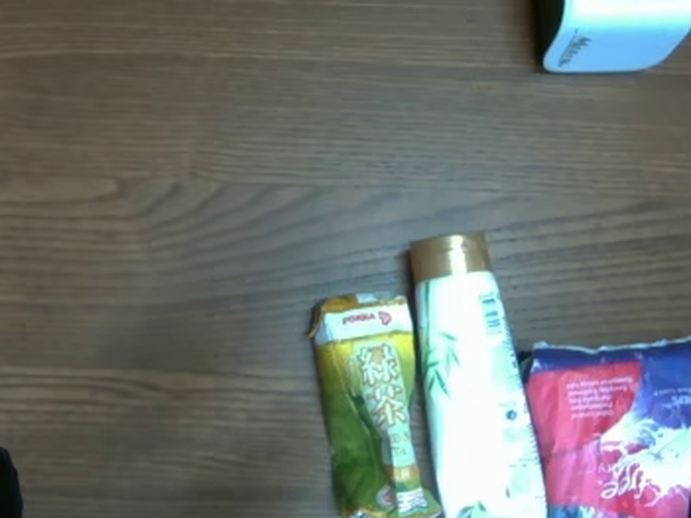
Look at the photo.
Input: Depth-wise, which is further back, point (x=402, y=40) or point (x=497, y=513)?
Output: point (x=402, y=40)
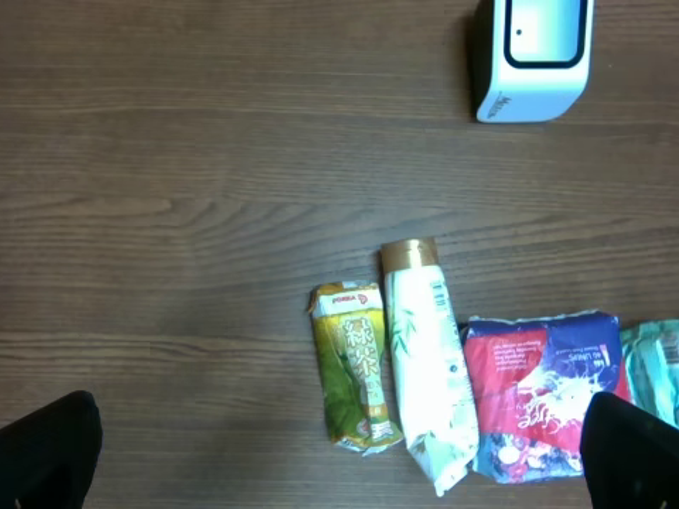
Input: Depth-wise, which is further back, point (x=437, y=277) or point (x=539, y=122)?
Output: point (x=539, y=122)
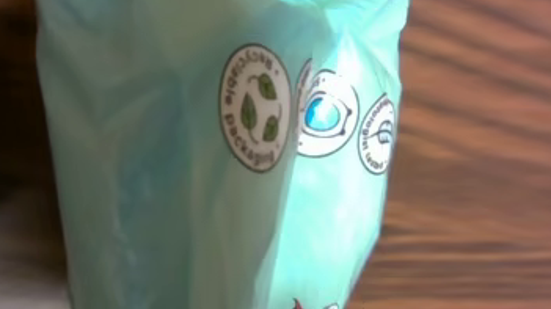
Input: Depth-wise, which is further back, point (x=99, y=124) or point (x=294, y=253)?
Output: point (x=294, y=253)
